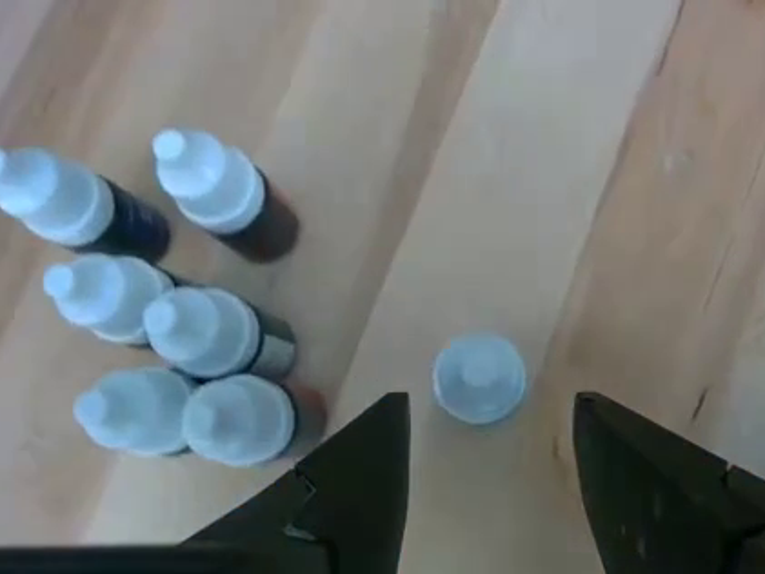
### If the robot picked up the cap at (238,409), which horizontal direction would it need to carry it to reach the small white-capped bottle at (100,287)?
left

### Should the cap at (238,409) go down or up in the frame in order to reach the small white-capped bottle at (100,287)?
up

